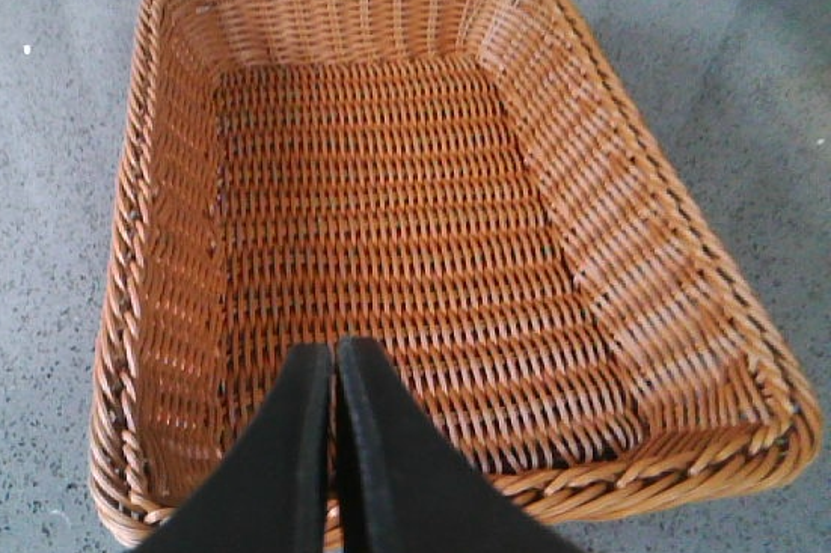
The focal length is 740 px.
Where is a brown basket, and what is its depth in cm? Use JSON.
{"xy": [397, 149], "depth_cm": 41.2}
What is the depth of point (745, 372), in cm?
26.7
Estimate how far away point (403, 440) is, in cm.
8.1
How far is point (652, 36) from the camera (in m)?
0.52
